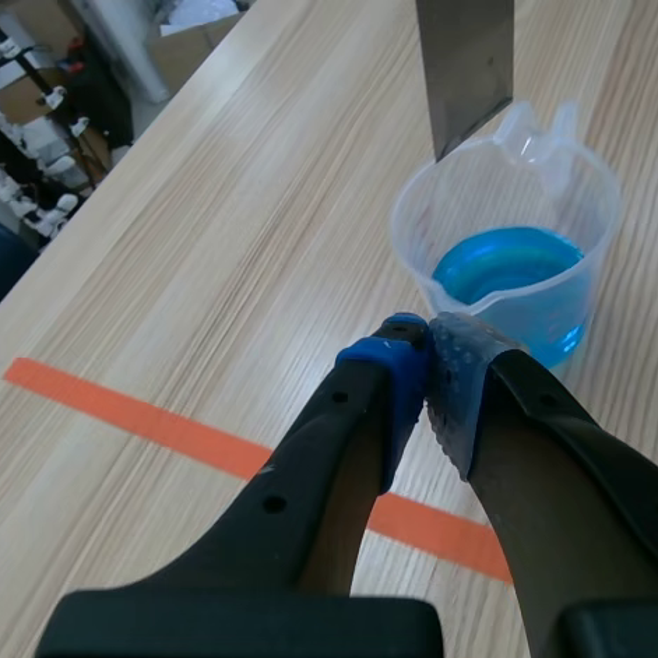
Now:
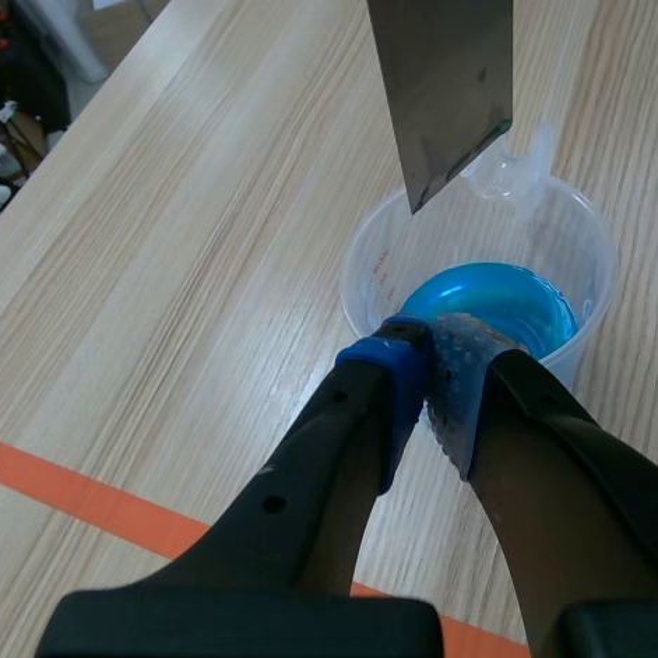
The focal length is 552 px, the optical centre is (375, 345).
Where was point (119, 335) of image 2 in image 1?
[190, 294]
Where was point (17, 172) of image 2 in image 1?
[84, 183]
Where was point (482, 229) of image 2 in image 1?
[512, 194]
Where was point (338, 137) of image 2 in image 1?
[388, 131]
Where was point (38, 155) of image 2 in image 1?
[103, 169]
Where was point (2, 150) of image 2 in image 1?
[71, 163]
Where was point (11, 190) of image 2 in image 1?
[78, 199]
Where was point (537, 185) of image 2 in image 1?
[557, 150]
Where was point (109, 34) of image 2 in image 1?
[173, 58]
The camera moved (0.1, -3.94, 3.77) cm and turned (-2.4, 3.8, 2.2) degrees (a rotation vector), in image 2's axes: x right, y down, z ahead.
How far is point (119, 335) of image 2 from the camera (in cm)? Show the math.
Same point in image 1: (190, 294)
Lens distortion: small
Corrected for the turn = (190, 294) rotated by (2.4, -3.8, -2.2) degrees = (145, 277)
Parallax in y = 277 - 335 = -58 px
Pixels from centre = 277 - 345 = -68 px
Depth = (focal length * move down - pixels from centre * move ahead) / parallax = (552 * (-3.94) - (-68) * 3.77) / (-58) = (-2174.88 - (-256.36)) / (-58) = -1918.52 / (-58) = 33.1 cm
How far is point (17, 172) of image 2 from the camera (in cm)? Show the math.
Same point in image 1: (84, 183)
Lens distortion: small
Corrected for the turn = (84, 183) rotated by (2.4, -3.8, -2.2) degrees = (24, 163)
Parallax in y = 163 - 172 = -9 px, too small to triangulate
Estimated depth ~ 170.0 cm
